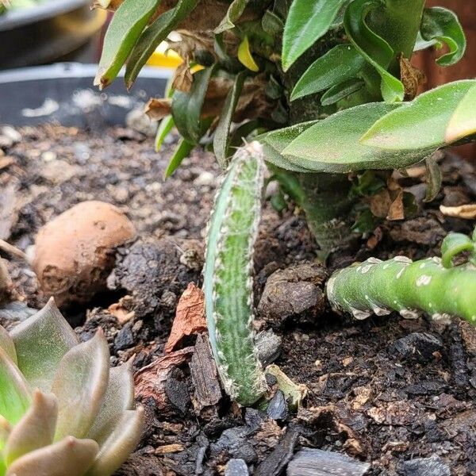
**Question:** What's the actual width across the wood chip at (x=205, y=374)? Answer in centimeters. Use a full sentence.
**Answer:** The real-world width of the wood chip at (x=205, y=374) is close to 0.6 centimeters.

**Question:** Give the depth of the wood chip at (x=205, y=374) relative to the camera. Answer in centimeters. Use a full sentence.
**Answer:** In this image, the depth of the wood chip at (x=205, y=374) is roughly 23.0 centimeters.

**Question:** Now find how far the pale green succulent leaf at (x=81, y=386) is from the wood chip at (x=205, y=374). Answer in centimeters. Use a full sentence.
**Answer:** The actual distance between the wood chip at (x=205, y=374) and the pale green succulent leaf at (x=81, y=386) is close to 3.4 centimeters.

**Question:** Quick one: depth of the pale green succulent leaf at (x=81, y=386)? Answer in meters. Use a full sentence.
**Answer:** The distance between the lens and the pale green succulent leaf at (x=81, y=386) is 0.207 meters.

